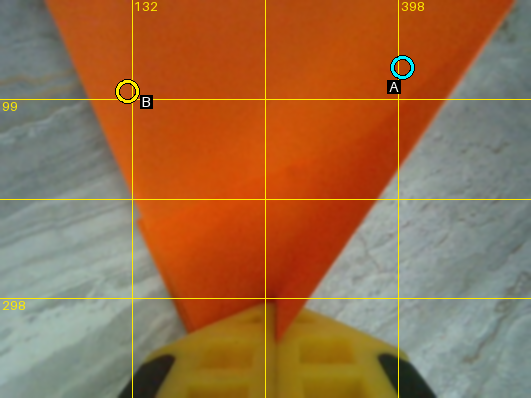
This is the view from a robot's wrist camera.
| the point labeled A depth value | 105 millimetres |
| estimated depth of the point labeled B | 73 millimetres |
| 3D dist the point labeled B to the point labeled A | 84 millimetres |
